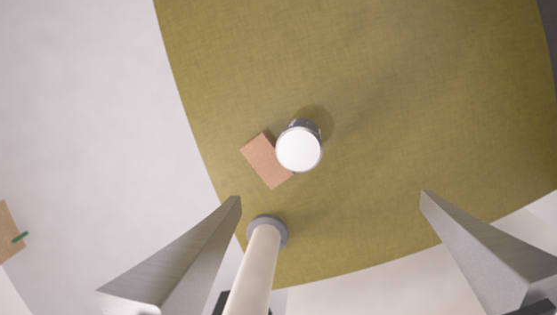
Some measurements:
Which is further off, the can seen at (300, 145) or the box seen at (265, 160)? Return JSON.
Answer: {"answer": "box"}
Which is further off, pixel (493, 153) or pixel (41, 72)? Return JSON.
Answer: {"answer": "pixel (41, 72)"}
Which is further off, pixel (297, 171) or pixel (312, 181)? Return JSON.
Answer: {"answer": "pixel (312, 181)"}
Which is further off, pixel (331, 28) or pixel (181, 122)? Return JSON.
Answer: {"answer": "pixel (181, 122)"}
